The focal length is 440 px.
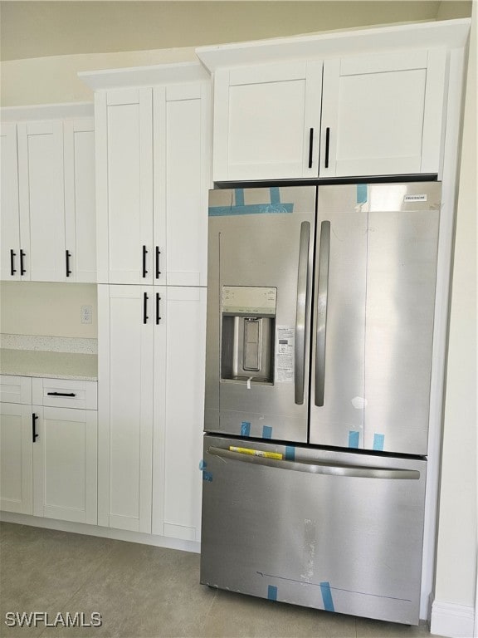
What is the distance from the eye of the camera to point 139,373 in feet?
7.75

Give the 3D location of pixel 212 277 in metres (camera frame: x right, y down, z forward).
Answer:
(-0.12, -0.19, 1.98)

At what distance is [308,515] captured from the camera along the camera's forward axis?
6.19 ft

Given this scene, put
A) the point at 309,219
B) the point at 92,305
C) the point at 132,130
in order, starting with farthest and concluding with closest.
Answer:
the point at 92,305, the point at 132,130, the point at 309,219

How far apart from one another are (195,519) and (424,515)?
114 cm

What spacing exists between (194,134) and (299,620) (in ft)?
7.63

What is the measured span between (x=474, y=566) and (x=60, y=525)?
221 centimetres

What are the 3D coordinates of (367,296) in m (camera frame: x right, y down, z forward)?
(0.52, -0.09, 1.80)

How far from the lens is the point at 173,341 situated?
7.55 feet

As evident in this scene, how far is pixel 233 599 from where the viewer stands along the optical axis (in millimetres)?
2066

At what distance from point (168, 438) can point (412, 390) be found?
126 centimetres

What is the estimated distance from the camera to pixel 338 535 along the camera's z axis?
186cm

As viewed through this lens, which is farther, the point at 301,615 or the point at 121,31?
the point at 121,31

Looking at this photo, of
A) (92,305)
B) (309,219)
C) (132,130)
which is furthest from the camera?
(92,305)

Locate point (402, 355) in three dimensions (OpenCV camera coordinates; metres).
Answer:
(0.66, 0.15, 1.78)

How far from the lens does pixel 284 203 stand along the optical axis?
1.86 meters

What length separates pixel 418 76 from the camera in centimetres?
176

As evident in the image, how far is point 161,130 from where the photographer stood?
88.9 inches

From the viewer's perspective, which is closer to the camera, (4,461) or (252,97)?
(252,97)

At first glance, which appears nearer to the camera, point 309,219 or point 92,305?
point 309,219

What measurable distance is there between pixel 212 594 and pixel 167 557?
37cm

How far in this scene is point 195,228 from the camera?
7.38 feet

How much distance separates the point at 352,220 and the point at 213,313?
71 centimetres
